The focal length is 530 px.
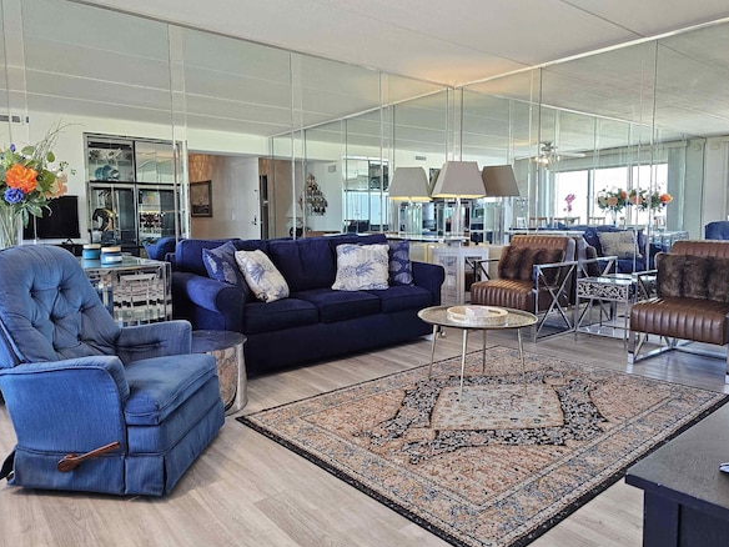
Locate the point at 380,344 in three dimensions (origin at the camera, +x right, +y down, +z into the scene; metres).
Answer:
(0.13, 0.58, 4.42)

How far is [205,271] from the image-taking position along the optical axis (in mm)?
4118

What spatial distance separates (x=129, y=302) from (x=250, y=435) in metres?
1.46

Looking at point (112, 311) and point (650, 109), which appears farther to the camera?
point (650, 109)

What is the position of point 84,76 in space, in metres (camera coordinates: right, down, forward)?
(-2.96, -2.08, 5.57)

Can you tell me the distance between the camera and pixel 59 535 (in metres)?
1.91

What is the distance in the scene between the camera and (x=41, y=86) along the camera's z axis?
507 centimetres

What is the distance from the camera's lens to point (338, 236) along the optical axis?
519 centimetres

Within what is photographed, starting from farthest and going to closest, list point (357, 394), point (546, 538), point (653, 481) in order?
point (357, 394) > point (546, 538) > point (653, 481)

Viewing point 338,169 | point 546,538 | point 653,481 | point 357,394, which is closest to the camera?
point 653,481

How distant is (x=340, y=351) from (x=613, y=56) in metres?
4.27

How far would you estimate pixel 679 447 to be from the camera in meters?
1.26

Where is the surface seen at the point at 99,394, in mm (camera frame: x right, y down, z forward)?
(-1043, 474, 2085)

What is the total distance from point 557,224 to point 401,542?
5649 mm

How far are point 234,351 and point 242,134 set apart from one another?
4.61m

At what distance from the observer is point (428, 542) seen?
6.13ft

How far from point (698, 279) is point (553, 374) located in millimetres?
1488

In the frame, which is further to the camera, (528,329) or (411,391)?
(528,329)

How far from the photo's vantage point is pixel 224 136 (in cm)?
688

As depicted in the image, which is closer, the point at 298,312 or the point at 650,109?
the point at 298,312

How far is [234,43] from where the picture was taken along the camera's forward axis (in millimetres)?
5122

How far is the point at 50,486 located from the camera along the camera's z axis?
216cm

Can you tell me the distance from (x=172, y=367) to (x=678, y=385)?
314 centimetres
